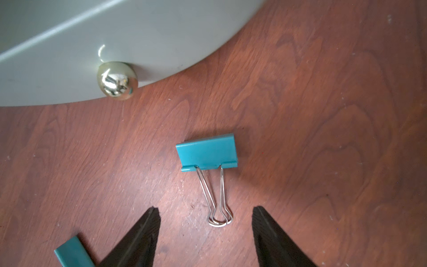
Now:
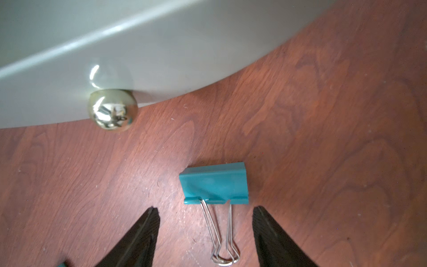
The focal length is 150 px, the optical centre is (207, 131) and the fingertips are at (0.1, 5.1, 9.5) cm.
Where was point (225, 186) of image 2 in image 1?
[217, 153]
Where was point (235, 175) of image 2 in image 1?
[225, 142]
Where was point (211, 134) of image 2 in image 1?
[204, 110]
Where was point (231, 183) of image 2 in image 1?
[222, 149]
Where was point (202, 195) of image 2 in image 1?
[197, 163]
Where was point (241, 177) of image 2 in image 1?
[231, 143]
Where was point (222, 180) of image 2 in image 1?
[214, 148]
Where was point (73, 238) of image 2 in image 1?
[84, 213]
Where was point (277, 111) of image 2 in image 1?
[261, 86]
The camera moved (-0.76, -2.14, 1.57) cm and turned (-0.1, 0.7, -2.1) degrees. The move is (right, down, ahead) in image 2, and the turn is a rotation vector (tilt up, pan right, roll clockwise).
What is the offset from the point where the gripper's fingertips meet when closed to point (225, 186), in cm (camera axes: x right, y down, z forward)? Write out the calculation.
In image 1: (217, 153)
Lens distortion: small
Without the rotation = (217, 153) rotated by (0.1, -0.7, 2.1) degrees = (214, 153)
Disparity in y = 153 - 186 = -33 px
Pixels from centre = 153 - 131 = 22 px
Depth = (focal length * move down - pixels from centre * move ahead) / disparity = (150 * (-2.14) - 22 * 1.57) / (-33) = (-321 - 34.54) / (-33) = -355.54 / (-33) = 10.8 cm
Right of the camera ≈ 1.3 cm
Down from the camera ≈ 3.7 cm
From the fingertips = (right, down, depth) - fingertips = (1.3, 3.7, 10.8) - (0.1, 5.1, 9.5) = (1.2, -1.4, 1.3) cm
Between the fingers? no
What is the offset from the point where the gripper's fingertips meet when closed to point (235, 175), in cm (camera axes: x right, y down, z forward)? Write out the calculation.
In image 1: (225, 142)
Lens distortion: small, but non-square pixels can throw off triangulation
Depth by eye ≈ 10.8 cm
Right of the camera ≈ 2.0 cm
Down from the camera ≈ 2.9 cm
From the fingertips = (right, down, depth) - fingertips = (2.0, 2.9, 10.8) - (0.1, 5.1, 9.5) = (1.9, -2.2, 1.3) cm
Between the fingers? no
